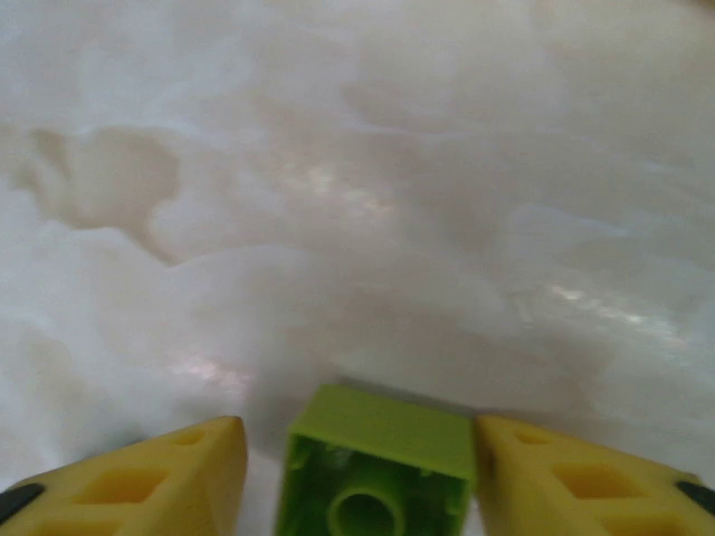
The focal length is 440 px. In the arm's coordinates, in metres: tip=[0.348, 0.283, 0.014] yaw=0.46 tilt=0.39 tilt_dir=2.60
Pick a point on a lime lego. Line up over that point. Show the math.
Lime lego: at (385, 441)
Where the gripper would land: (360, 438)
Gap right in the image ~ 0.008 m
Gap up in the image ~ 0.009 m
Image right, in the arm's axes = (cos(yaw), sin(yaw)) = (cos(0.46), sin(0.46)) = (0.896, 0.444)
Image up, in the arm's axes = (-sin(yaw), cos(yaw)) = (-0.444, 0.896)
Move = gap right * image right + gap up * image up = 0.008 * (0.896, 0.444) + 0.009 * (-0.444, 0.896) = (0.003, 0.012) m
Target = tip + move = (0.348, 0.283) + (0.003, 0.012) = (0.351, 0.295) m
Distance to move = sqrt(0.003**2 + 0.012**2) = 0.012 m
Lined up before the move (within 0.02 m)? 0.012 < 0.02, so yes
